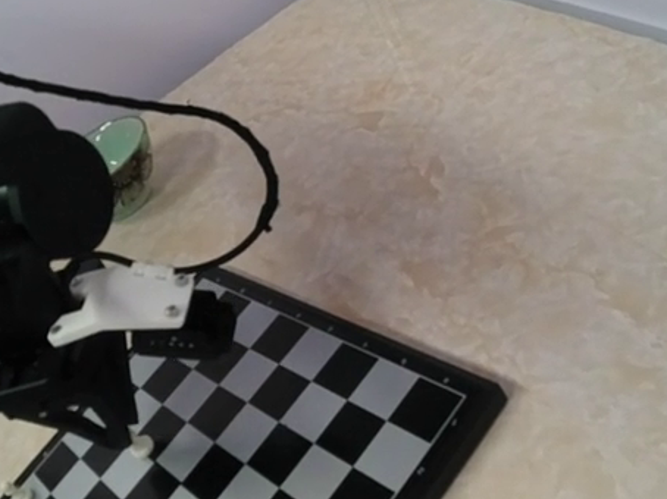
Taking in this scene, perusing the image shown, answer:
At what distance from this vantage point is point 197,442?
0.454 metres

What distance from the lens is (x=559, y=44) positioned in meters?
0.610

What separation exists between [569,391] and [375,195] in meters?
0.243

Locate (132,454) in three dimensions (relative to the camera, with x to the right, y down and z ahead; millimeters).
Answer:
(-131, 133, 470)

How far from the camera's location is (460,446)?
0.374 m

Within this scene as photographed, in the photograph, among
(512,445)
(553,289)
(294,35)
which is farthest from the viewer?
(294,35)

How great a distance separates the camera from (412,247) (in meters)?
0.518

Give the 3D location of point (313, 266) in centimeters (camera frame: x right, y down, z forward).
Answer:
(-1.5, 1.2, 55.0)

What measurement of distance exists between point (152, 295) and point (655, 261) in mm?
285

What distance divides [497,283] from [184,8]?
24.72 inches

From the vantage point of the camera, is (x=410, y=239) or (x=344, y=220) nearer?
(x=410, y=239)

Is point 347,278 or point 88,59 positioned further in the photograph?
point 88,59

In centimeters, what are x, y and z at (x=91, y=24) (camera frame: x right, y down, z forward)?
(-29.1, -27.2, 86.2)

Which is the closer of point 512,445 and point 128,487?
point 512,445

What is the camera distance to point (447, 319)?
1.502 ft

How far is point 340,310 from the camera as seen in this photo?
0.506 m

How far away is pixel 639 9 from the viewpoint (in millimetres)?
604

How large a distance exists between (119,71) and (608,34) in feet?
1.930

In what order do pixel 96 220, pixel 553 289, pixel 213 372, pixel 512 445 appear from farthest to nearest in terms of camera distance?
pixel 213 372
pixel 553 289
pixel 512 445
pixel 96 220

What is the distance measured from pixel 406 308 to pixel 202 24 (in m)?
0.600

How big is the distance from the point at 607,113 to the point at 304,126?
28.6 cm

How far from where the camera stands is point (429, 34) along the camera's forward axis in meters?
0.719

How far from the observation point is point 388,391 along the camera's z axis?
0.418 metres
